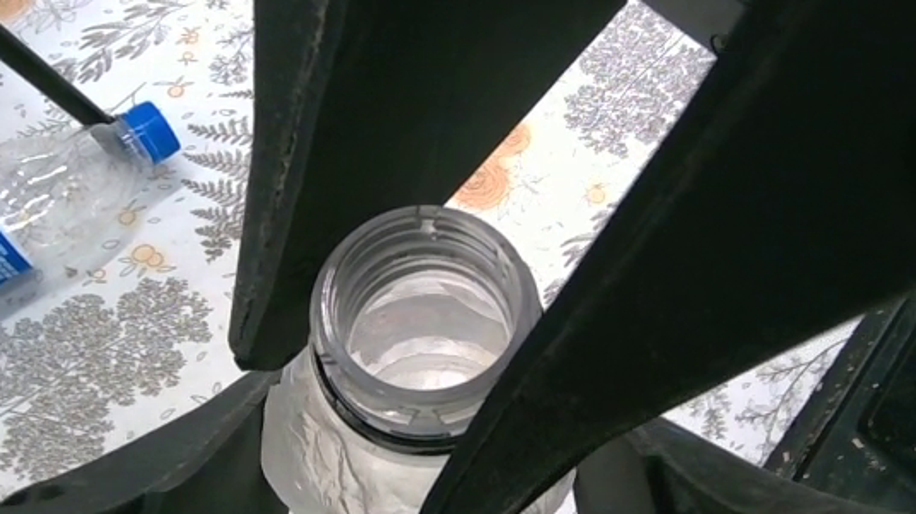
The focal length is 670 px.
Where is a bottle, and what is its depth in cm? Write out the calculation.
Pixel: (35, 202)
Edges: (8, 142), (56, 274)
Apparent size = sqrt((56 - 8)^2 + (274 - 142)^2) = 140 px
Physical size: about 7.0 cm
Distance = focal length * physical size / apparent size = 670 * 7.0 / 140 = 33.5 cm
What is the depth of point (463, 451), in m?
0.073
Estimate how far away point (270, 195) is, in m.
0.077
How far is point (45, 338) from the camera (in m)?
0.336
